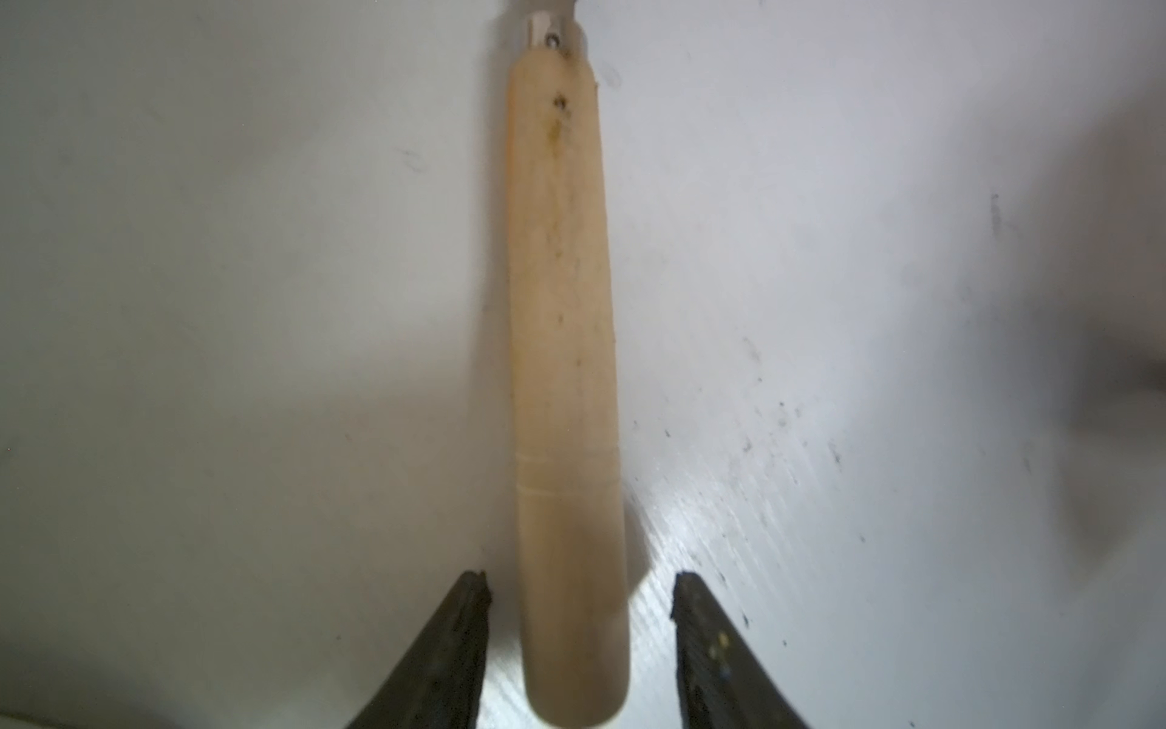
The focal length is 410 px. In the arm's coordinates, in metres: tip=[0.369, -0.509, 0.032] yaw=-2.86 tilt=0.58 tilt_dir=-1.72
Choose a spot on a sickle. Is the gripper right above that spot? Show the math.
Sickle: pixel (567, 378)
Going straight down, the gripper lands at: (575, 580)
Gap right in the image ~ -0.006 m
Gap up in the image ~ 0.047 m
Image right, in the arm's axes = (cos(yaw), sin(yaw)) = (cos(-2.86), sin(-2.86)) = (-0.961, -0.278)
Image up, in the arm's axes = (-sin(yaw), cos(yaw)) = (0.278, -0.961)
Move = gap right * image right + gap up * image up = -0.006 * (-0.961, -0.278) + 0.047 * (0.278, -0.961) = (0.019, -0.043) m
Target = tip + move = (0.369, -0.509) + (0.019, -0.043) = (0.388, -0.552) m
Distance to move = sqrt(0.019**2 + (-0.043)**2) = 0.047 m
Lined up (within 0.02 m)? 0.047 >= 0.02, so no
